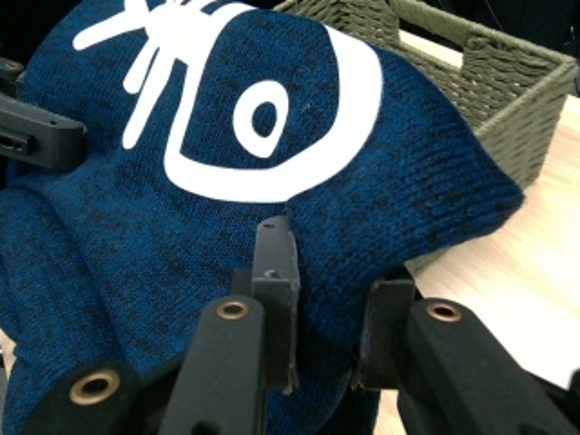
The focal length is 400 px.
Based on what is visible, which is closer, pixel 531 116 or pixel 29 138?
pixel 29 138

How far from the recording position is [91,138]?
17.3 cm

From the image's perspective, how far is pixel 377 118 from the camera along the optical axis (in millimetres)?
86

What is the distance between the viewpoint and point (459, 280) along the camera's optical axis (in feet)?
1.065

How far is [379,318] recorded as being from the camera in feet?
0.258

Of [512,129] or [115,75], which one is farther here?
[512,129]

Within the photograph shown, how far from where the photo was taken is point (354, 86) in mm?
91

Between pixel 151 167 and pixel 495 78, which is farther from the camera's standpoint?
pixel 495 78

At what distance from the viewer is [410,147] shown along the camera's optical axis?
8.0 cm

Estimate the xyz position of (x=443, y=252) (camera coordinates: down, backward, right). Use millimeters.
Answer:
(30, -337, 129)

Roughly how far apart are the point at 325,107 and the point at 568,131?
0.388 meters

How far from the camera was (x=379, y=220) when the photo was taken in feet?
0.259

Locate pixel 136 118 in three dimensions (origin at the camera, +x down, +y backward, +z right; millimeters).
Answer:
(-40, -158, -63)

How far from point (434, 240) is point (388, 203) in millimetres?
11

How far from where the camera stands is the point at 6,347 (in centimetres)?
38.7

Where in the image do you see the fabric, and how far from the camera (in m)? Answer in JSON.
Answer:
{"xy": [191, 218], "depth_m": 0.127}

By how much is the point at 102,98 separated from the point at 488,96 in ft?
1.032
